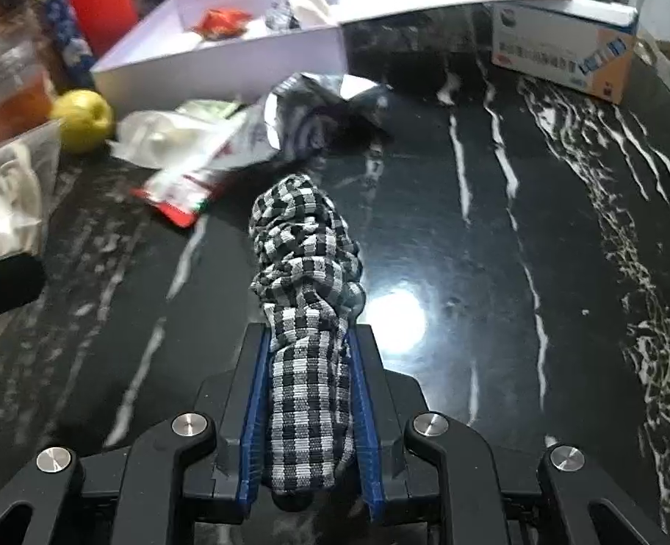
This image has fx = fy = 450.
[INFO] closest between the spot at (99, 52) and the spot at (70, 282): The spot at (70, 282)
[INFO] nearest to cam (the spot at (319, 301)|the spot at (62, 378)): The spot at (319, 301)
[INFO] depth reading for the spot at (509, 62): 32.7 cm
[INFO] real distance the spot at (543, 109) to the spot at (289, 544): 30.9 cm
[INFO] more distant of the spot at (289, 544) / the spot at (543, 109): The spot at (543, 109)
